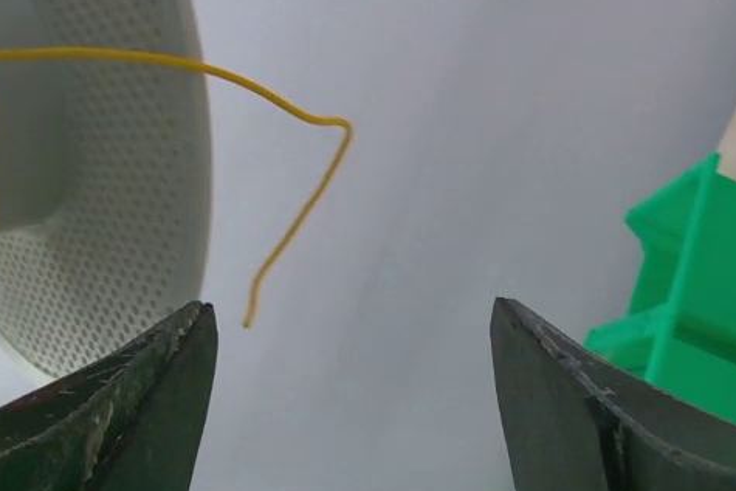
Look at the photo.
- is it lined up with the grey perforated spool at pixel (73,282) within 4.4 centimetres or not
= Nope.
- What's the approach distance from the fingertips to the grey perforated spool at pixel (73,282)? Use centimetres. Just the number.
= 3.2
